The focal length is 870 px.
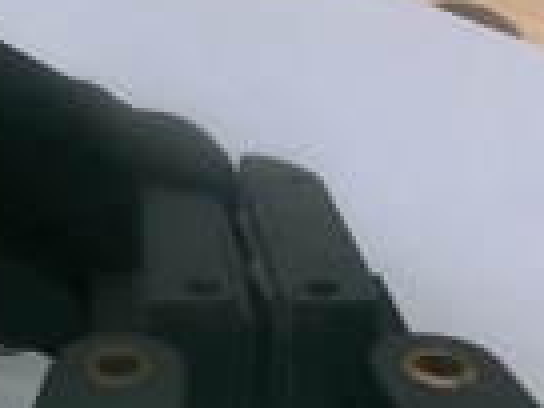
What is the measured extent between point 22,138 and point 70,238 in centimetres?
1.7

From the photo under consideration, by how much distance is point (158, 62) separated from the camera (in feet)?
1.13

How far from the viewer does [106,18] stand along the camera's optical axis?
358 mm

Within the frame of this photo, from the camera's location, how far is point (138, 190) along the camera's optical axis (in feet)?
0.36

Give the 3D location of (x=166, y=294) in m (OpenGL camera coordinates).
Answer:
(-0.010, -0.008, -0.080)

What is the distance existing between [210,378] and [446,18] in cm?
33.1

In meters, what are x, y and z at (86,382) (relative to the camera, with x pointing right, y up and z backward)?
(-0.015, -0.014, -0.067)

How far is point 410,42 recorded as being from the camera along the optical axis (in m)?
0.37

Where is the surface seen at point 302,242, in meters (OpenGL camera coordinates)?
(0.003, -0.004, -0.090)

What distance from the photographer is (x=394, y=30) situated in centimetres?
37.7

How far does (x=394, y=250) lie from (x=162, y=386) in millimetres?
238

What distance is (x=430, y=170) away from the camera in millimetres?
326

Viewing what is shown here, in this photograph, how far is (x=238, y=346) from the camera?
0.265 feet

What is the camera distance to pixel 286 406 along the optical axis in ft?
0.27

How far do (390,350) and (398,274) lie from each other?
0.22 meters

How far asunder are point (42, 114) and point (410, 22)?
0.30 m

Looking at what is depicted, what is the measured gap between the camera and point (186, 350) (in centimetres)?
8.0
